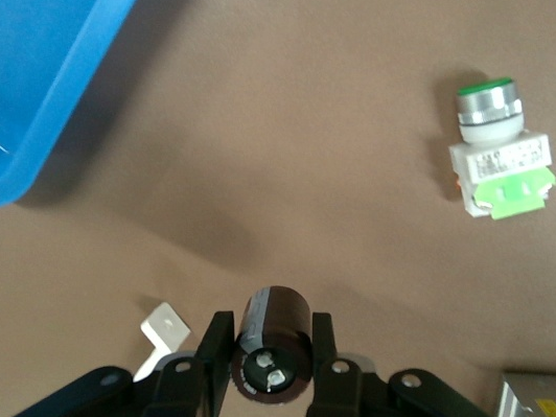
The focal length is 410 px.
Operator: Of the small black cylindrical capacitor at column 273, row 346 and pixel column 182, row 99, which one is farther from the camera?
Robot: pixel column 182, row 99
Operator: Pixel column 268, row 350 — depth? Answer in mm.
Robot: 145 mm
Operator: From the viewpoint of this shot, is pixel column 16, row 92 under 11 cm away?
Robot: no
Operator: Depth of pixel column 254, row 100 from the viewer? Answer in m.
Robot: 0.214 m
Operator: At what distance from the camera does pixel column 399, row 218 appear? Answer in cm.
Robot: 22.4 cm
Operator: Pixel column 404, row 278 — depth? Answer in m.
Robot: 0.235 m
